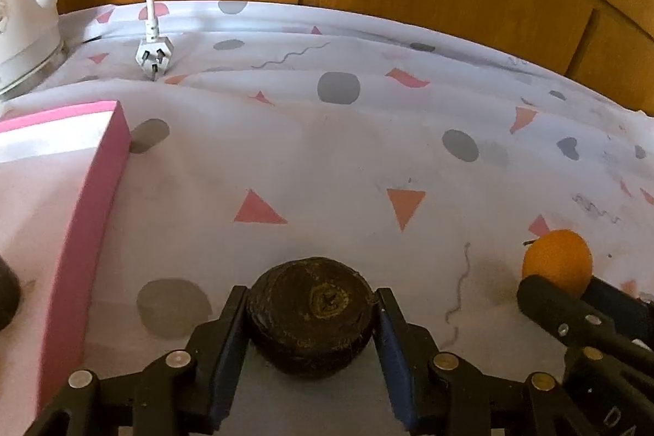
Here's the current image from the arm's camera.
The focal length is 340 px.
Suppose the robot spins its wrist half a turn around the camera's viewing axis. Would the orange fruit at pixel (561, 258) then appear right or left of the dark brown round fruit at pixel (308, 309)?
Left.

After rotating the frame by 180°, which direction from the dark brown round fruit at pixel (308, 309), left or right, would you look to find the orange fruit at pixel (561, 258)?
Left.

